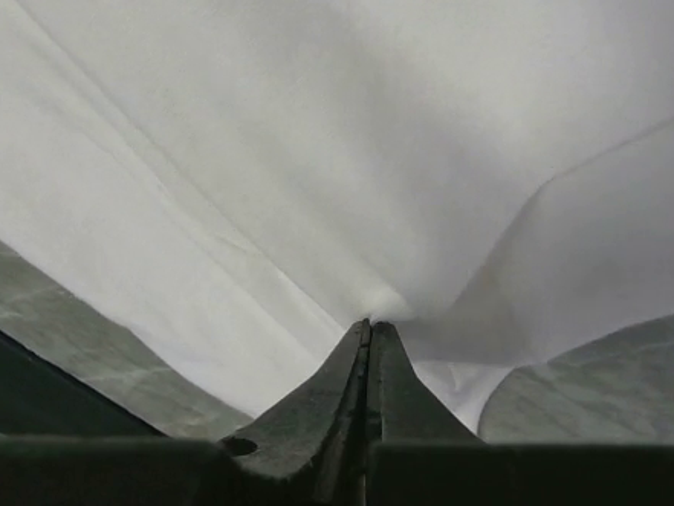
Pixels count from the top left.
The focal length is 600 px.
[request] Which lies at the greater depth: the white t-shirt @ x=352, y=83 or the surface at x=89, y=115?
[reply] surface at x=89, y=115
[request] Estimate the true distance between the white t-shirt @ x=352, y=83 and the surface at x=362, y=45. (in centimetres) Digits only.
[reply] 0.9
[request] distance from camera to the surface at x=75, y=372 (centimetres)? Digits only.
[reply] 28.6
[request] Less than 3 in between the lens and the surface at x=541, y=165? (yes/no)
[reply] no
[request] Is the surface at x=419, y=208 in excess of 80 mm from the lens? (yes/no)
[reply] yes
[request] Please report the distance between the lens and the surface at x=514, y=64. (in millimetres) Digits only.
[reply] 114
